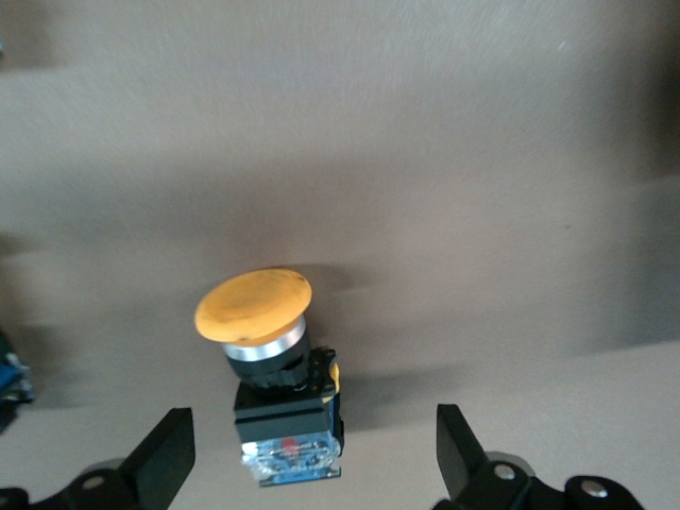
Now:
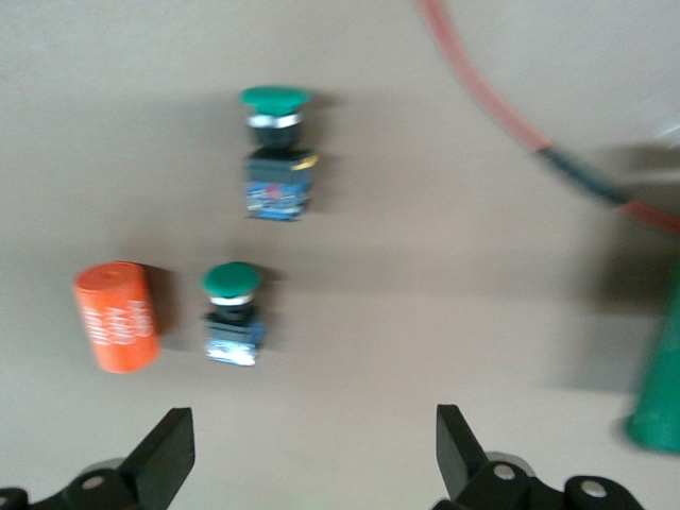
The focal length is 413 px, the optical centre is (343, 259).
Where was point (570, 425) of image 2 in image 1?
[637, 417]
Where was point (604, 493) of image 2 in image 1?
on the gripper
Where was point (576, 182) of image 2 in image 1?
out of view
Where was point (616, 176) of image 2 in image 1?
out of view
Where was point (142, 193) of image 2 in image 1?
out of view
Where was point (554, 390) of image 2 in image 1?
[599, 357]
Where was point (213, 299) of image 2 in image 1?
out of view
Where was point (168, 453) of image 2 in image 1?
on the gripper
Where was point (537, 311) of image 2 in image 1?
[540, 200]
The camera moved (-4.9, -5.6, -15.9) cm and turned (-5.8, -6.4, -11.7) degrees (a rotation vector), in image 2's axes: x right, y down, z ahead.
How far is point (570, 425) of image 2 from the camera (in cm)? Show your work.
Same point in image 1: (637, 417)
Lens distortion: small
Corrected for the turn = (637, 417) rotated by (5.8, 6.4, 11.7) degrees = (661, 445)
Parallax in x = 661 − 570 = 91 px
Pixels from centre = 661 − 343 = 318 px
Depth = (focal length × move right − pixels from centre × move ahead) ÷ parallax = (413 × (-4.9) − 318 × (-15.9)) ÷ 91 = (-2023.7 − (-5056.2)) ÷ 91 = 3032.5 ÷ 91 = 33.3 cm
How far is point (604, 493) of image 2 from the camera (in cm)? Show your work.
Same point in image 1: it moves with the camera, so can't triangulate
Depth by eye ≈ 9.3 cm
